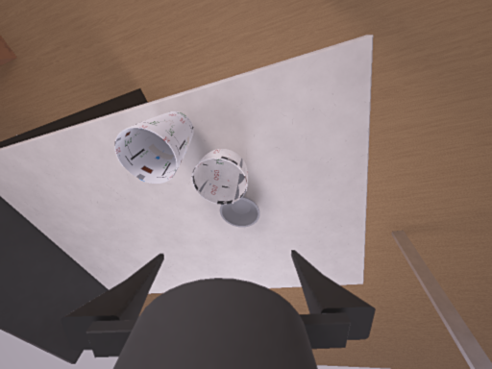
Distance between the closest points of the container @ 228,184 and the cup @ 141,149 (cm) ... 3.1
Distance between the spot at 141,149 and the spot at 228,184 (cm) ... 19.1
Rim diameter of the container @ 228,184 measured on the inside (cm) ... 10.8
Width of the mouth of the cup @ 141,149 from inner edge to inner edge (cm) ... 9.1
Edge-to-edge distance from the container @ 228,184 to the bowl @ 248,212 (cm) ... 0.7
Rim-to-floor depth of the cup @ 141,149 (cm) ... 12.3
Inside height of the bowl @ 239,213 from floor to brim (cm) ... 2.2
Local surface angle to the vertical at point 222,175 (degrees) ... 90
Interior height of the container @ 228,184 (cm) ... 5.0
